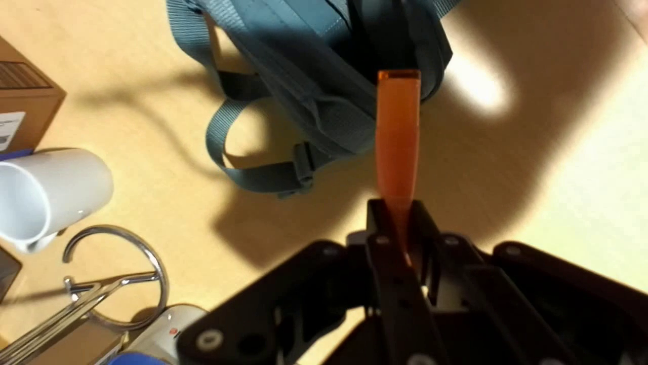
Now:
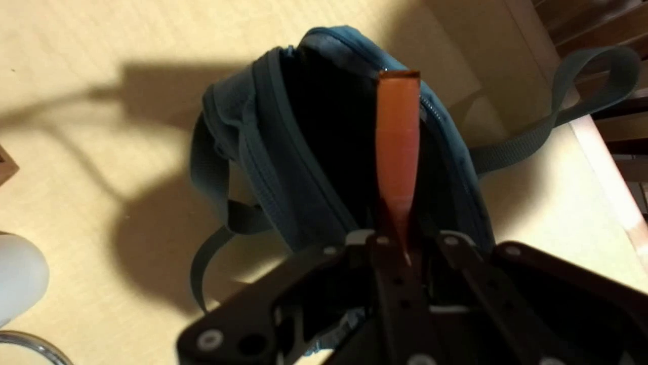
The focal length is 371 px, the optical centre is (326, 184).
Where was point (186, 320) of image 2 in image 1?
[222, 194]
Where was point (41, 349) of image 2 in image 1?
[123, 234]
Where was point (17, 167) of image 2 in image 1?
[65, 92]
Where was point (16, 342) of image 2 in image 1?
[104, 233]
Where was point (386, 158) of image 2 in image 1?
moved
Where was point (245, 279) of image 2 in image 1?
[260, 150]
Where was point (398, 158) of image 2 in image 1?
moved
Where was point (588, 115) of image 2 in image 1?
out of view
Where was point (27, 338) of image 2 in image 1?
[111, 228]
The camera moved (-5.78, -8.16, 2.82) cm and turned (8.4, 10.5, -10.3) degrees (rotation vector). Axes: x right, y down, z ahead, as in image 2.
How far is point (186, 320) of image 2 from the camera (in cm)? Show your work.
Same point in image 1: (222, 194)
Lens distortion: small
Corrected for the turn = (222, 194) rotated by (-8.4, -10.5, 10.3) degrees = (137, 225)
Disparity in y = 225 - 320 = -95 px
Pixels from centre = 225 - 184 = 41 px
Depth = (focal length * move down - pixels from centre * move ahead) / disparity = (371 * (-8.16) - 41 * 2.82) / (-95) = (-3027.36 - 115.62) / (-95) = -3142.98 / (-95) = 33.1 cm
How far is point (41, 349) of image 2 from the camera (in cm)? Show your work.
Same point in image 1: (123, 234)
Lens distortion: small
Corrected for the turn = (123, 234) rotated by (-8.4, -10.5, 10.3) degrees = (4, 251)
Disparity in y = 251 - 349 = -98 px
Pixels from centre = 251 - 184 = 67 px
Depth = (focal length * move down - pixels from centre * move ahead) / disparity = (371 * (-8.16) - 67 * 2.82) / (-98) = (-3027.36 - 188.94) / (-98) = -3216.3 / (-98) = 32.8 cm
